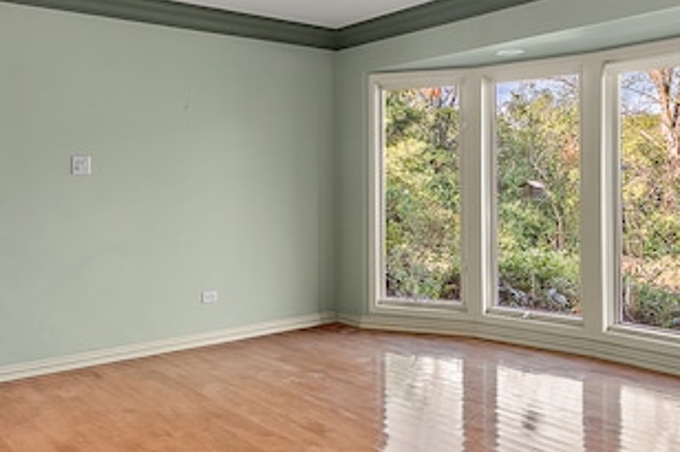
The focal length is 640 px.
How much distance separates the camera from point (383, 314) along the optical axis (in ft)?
19.1

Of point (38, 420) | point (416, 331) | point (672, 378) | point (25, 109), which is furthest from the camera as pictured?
point (416, 331)

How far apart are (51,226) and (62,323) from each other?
68 cm

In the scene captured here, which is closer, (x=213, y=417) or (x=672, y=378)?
(x=213, y=417)

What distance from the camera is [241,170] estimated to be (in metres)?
5.27

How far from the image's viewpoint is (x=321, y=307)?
5.95 m

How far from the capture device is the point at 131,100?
4.51 metres

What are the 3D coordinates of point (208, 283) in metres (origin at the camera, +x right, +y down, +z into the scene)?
(-1.08, 0.46, 5.08)

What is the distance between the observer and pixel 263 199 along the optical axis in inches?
215

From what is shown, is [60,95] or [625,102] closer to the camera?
[60,95]

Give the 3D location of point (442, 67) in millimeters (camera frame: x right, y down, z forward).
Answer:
(814, -1340, 5512)

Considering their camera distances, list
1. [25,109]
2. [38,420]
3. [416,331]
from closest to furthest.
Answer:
[38,420] → [25,109] → [416,331]

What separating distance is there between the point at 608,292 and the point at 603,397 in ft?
3.63

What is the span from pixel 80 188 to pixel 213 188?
3.71 ft

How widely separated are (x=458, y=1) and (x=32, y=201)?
3353 millimetres

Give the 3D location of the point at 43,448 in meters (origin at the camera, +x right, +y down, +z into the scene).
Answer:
(-1.46, 1.09, 2.99)

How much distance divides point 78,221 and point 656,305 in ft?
13.4

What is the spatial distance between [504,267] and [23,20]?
4.15 metres

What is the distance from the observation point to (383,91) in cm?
580

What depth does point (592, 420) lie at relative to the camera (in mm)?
3804

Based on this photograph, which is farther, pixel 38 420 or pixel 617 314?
pixel 617 314

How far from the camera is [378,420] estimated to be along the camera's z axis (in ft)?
11.9

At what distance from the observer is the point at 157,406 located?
3.65 metres
